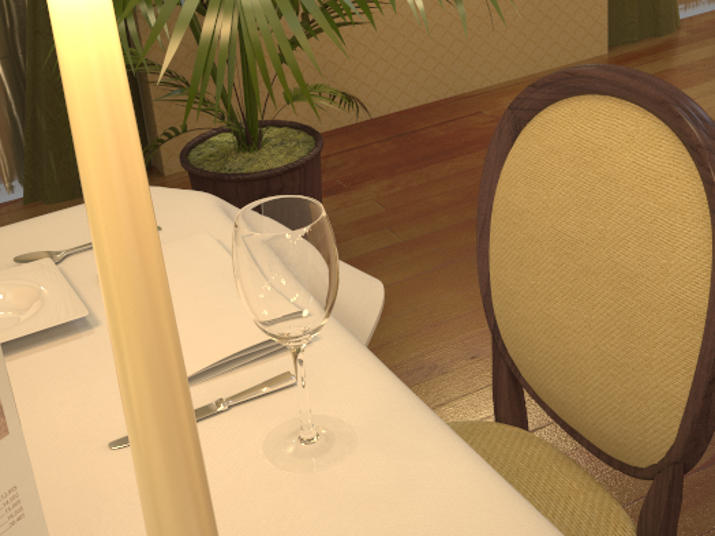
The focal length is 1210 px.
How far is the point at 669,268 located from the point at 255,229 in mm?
458

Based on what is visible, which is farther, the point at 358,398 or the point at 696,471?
the point at 696,471

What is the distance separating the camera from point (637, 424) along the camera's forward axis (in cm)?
132

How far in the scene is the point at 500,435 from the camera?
1.54 meters

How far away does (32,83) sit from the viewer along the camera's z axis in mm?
3359

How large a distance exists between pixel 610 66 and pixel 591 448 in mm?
463

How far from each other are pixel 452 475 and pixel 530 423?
1.35 meters

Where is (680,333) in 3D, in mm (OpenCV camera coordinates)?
(331, 67, 1234)

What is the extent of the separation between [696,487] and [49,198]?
207 cm

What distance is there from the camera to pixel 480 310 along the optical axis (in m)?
2.74

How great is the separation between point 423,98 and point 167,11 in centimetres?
198

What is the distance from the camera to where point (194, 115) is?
3551 millimetres

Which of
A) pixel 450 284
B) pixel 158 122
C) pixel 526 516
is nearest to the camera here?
pixel 526 516

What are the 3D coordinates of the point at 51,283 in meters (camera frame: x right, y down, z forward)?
(-0.34, 0.02, 1.36)

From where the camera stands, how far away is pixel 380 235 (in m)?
3.12

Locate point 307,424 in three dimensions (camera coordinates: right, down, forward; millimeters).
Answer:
(-43, 138, 1076)

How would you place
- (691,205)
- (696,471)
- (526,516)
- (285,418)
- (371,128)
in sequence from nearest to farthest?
(526,516) < (285,418) < (691,205) < (696,471) < (371,128)

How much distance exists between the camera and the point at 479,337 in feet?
8.66

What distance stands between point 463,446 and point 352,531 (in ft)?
0.48

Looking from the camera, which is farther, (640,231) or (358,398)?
(640,231)

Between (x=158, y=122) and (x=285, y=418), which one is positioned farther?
(x=158, y=122)

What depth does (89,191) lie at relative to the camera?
0.33m

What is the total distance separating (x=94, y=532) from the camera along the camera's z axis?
1.02 m
